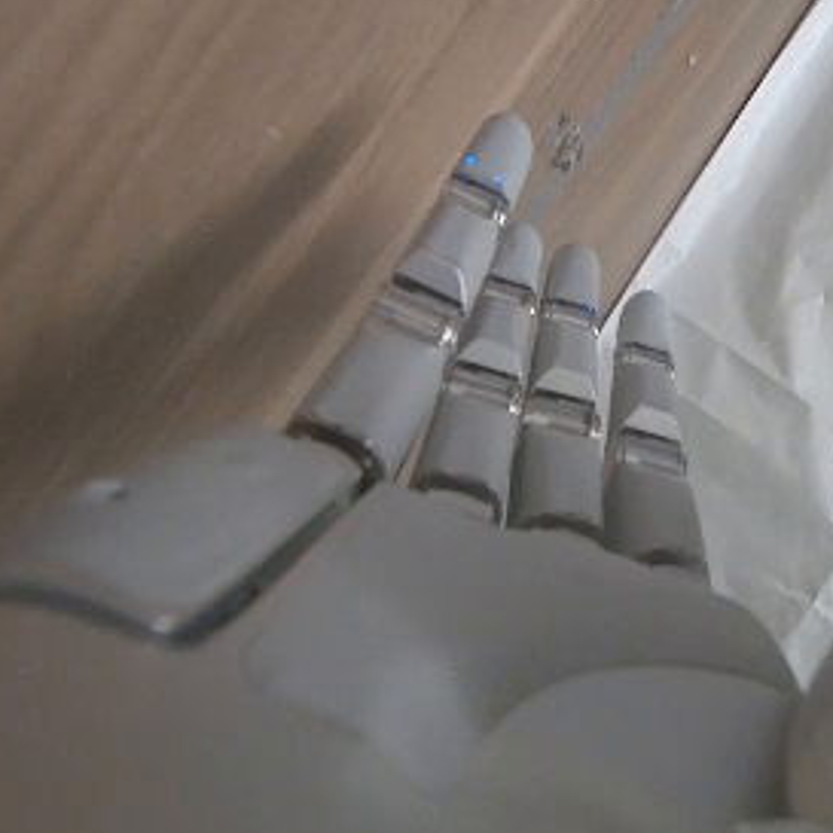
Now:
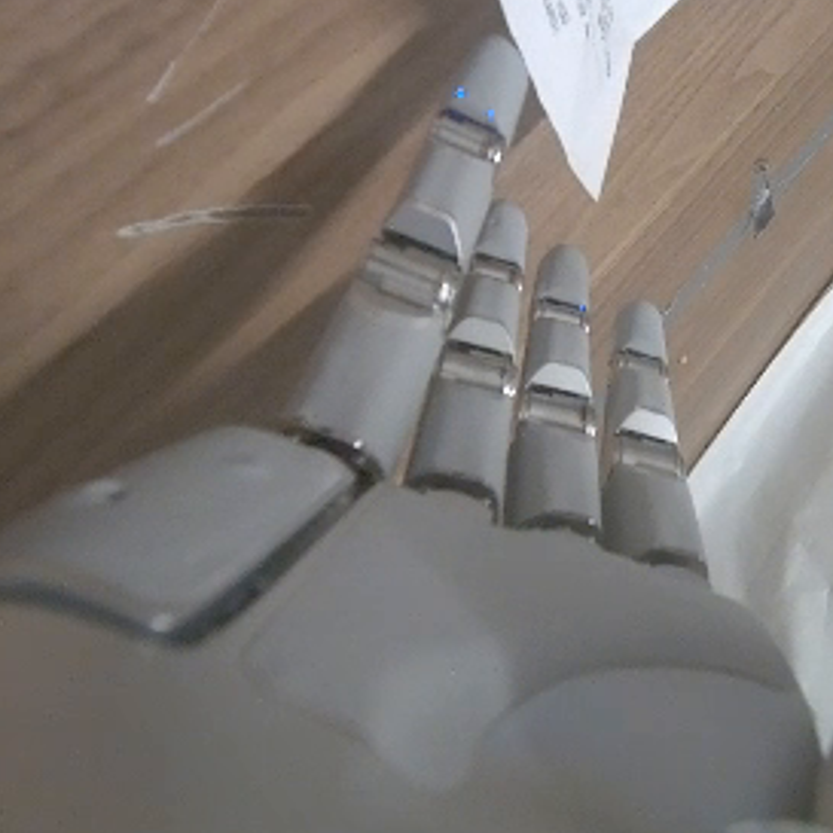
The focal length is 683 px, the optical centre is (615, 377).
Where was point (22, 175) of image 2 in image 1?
out of view
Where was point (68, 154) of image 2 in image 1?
out of view
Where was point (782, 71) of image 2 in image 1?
out of view
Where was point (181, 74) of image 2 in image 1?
out of view
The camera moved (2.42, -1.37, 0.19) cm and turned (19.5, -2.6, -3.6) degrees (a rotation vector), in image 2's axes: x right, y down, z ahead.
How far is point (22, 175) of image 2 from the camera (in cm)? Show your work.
Match in image 1: out of view, so can't triangulate
Estimated depth: about 10.7 cm
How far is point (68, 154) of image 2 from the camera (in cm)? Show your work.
Match in image 1: out of view, so can't triangulate
Estimated depth: about 11.1 cm
